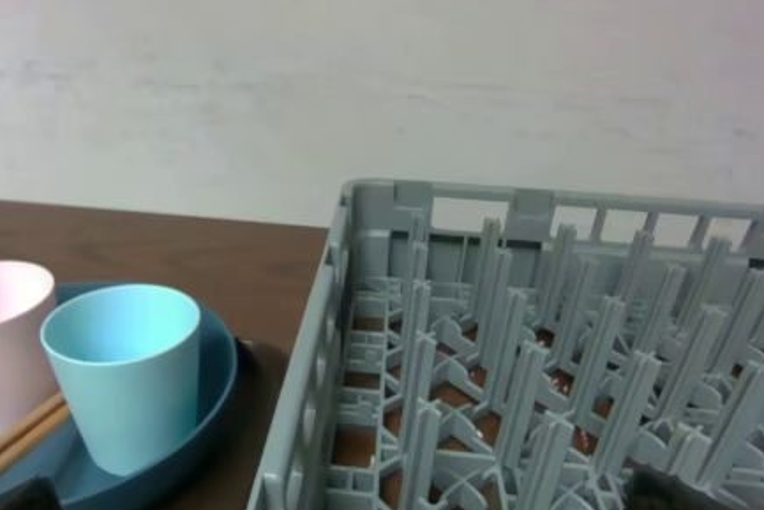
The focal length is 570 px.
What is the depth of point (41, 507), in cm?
9.0
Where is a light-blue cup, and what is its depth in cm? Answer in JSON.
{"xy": [119, 336], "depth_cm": 31.4}
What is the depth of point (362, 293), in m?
0.463
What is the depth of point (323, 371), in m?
0.285
